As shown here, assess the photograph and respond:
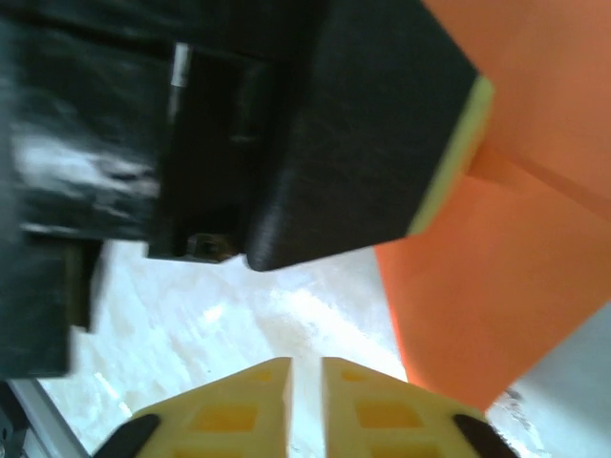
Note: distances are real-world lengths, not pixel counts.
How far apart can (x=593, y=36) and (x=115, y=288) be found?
0.23 m

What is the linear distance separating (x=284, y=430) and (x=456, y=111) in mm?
72

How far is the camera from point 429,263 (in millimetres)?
117

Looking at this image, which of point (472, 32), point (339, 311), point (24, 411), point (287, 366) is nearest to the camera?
point (287, 366)

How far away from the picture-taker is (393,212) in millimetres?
73

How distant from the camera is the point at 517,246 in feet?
0.34

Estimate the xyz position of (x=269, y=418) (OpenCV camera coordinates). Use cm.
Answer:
(-0.6, 3.1, 6.3)

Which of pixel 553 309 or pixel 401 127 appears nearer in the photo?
pixel 401 127

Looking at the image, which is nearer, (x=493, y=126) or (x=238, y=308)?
(x=493, y=126)

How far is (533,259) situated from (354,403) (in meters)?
0.07

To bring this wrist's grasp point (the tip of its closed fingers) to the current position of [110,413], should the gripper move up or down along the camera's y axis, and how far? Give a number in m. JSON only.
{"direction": "down", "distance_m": 0.071}

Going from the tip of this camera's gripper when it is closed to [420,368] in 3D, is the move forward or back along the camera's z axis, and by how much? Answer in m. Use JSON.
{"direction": "forward", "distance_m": 0.026}

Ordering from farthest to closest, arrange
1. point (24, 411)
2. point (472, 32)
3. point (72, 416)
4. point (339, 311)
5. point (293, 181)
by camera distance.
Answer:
point (24, 411) → point (72, 416) → point (339, 311) → point (472, 32) → point (293, 181)

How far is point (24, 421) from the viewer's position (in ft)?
0.89

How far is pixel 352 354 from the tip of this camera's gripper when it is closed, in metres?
0.04

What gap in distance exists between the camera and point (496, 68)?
4.08 inches

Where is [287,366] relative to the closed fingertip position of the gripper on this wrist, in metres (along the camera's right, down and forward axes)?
(-0.005, -0.005, -0.007)

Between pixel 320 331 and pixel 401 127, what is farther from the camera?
pixel 320 331

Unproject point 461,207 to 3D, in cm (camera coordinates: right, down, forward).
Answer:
(4.6, -0.8, 11.1)

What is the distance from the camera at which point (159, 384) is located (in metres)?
0.19

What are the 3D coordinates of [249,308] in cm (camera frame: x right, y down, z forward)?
(-2.4, 3.2, 15.7)

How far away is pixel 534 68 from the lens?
0.10m

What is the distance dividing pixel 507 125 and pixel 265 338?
11.5cm

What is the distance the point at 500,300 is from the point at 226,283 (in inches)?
4.19

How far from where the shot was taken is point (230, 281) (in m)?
0.16

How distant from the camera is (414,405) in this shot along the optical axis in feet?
0.22

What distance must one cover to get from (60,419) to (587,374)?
30.2 cm
